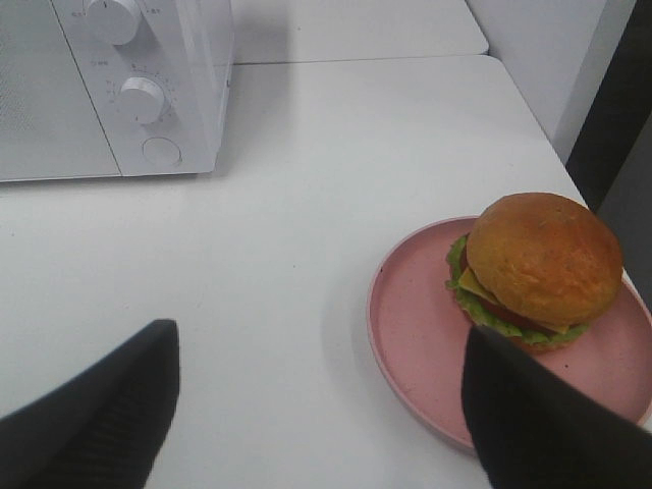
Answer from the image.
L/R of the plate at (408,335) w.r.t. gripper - right
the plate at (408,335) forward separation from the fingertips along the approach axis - 0.238 m
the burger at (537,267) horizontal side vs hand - right
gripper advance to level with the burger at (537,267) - 0.200 m
